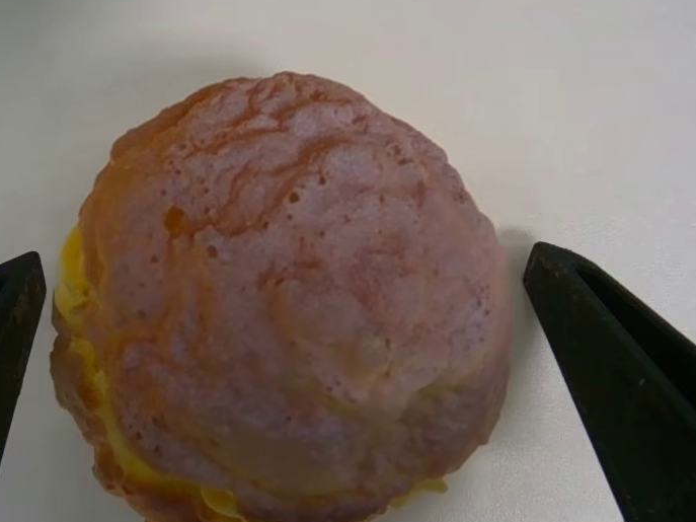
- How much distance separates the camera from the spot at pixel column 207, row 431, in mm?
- 80 mm
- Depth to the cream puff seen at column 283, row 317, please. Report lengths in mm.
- 78 mm
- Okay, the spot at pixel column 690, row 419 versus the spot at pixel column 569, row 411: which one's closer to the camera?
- the spot at pixel column 690, row 419
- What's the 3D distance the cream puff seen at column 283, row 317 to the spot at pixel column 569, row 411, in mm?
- 86 mm
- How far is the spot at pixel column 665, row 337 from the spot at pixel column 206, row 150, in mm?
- 71 mm
